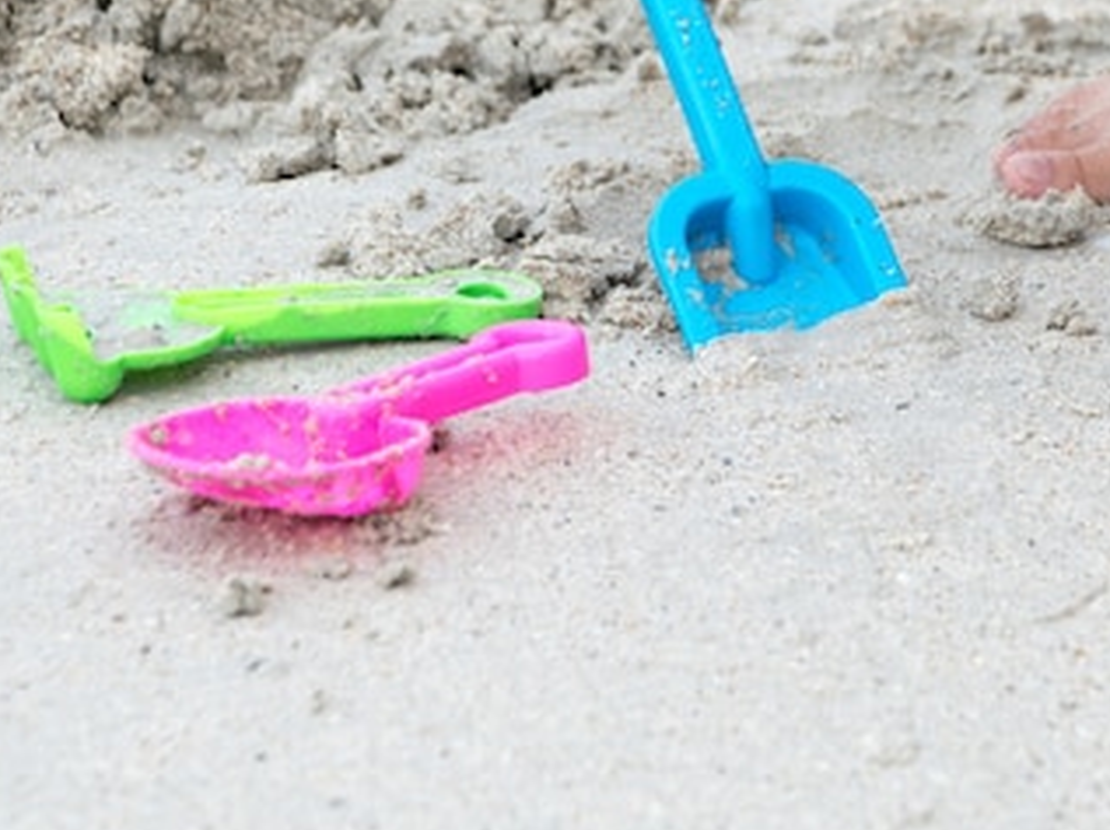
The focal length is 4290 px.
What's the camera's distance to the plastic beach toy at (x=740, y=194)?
Looks like 1.56 m.
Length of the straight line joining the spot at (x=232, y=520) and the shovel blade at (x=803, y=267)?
Estimated: 0.28 m.
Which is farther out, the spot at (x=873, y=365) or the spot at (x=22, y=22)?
The spot at (x=22, y=22), I'd say.
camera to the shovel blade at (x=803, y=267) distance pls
About 1.57 m from the camera.
